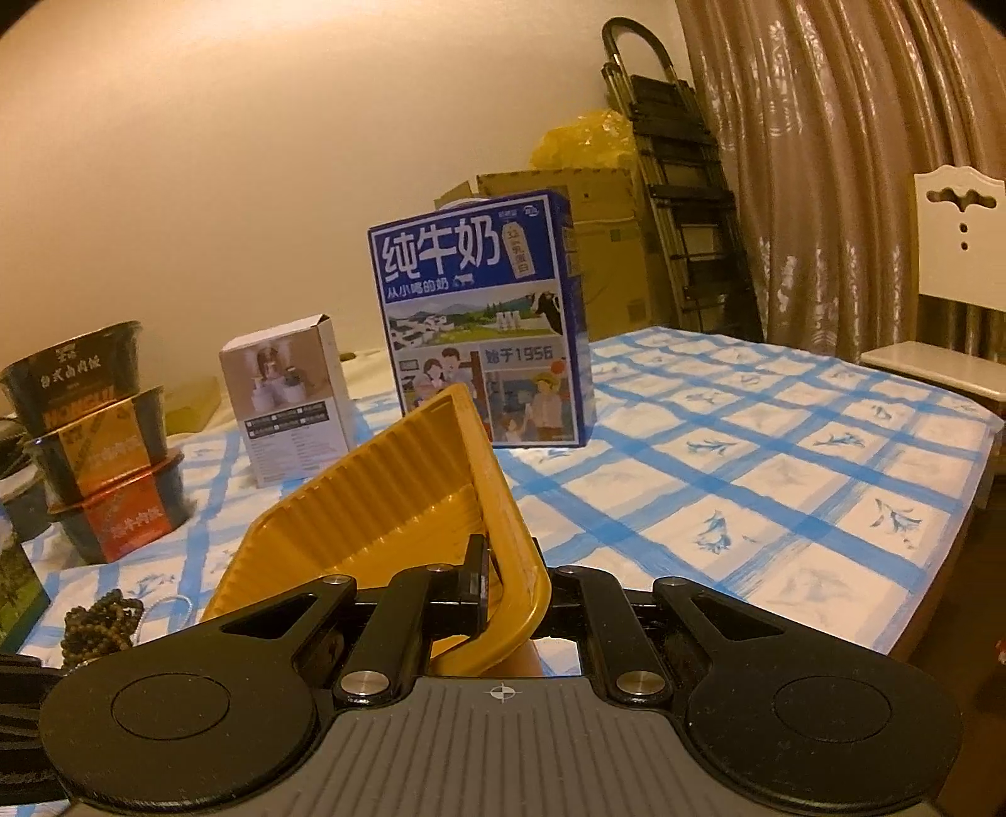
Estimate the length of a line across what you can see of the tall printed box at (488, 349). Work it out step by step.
Actual span ≈ 27.8 cm
Edges: (466, 203), (503, 446)
Apparent span = √((503 - 466)² + (446 - 203)²) = 246 px
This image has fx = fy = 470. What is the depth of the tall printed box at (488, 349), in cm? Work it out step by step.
Distance = focal length × actual span / apparent span = 470 × 27.8 / 246 = 53.1 cm
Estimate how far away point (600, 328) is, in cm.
103.2
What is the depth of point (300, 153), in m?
1.112
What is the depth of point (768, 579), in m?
0.261
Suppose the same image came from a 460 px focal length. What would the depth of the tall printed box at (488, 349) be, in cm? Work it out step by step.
Distance = focal length × actual span / apparent span = 460 × 27.8 / 246 = 52.0 cm
